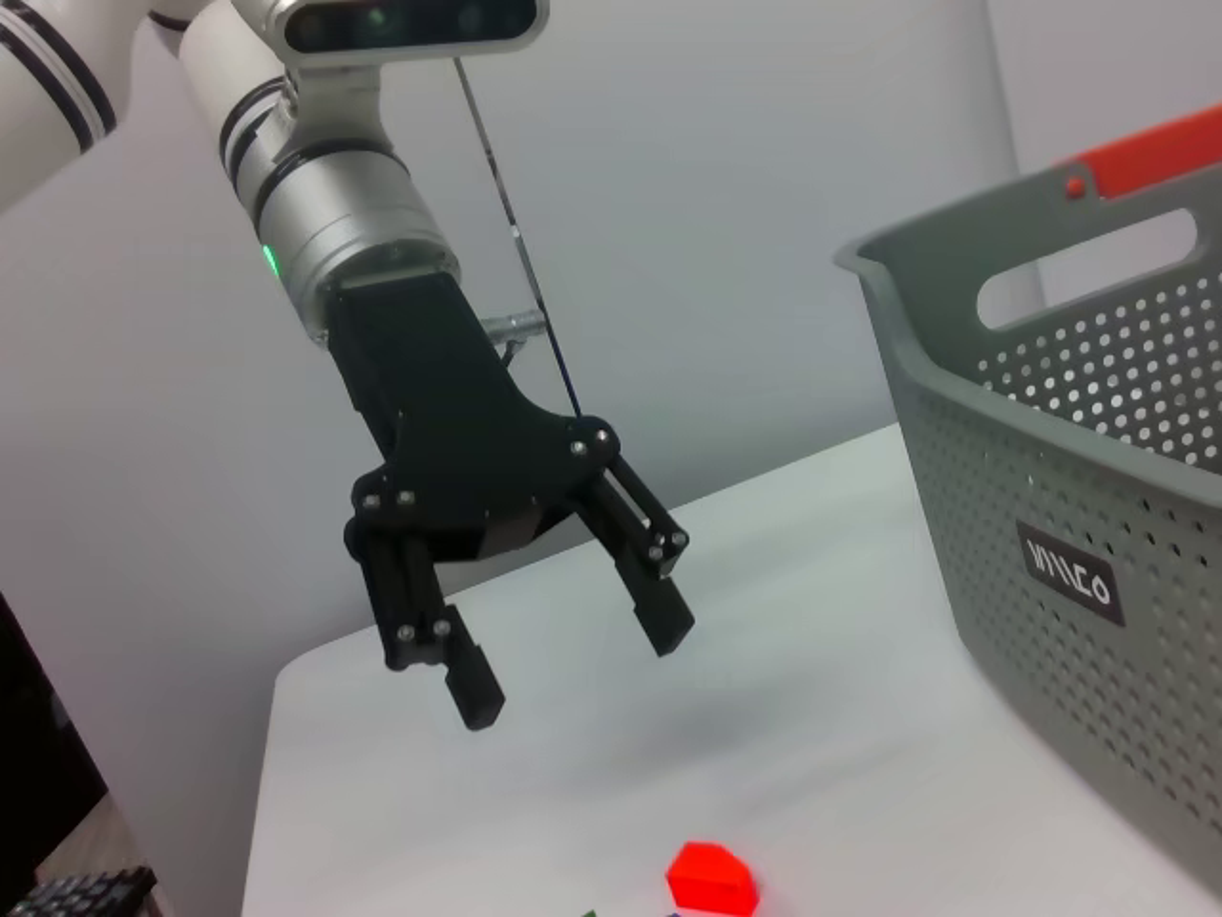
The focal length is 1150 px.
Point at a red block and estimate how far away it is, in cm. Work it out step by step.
Position in the image: (707, 877)
Endpoints: (669, 870), (754, 885)
Span in the image = √((754 − 669)² + (885 − 870)²) = 86 px
Physical span ≈ 3.4 cm
Depth = focal length × physical span ÷ span in the image = 1150 × 3.4 ÷ 86 = 45.5 cm
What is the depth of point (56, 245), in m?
0.73
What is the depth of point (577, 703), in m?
0.61
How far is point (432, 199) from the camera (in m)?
0.78
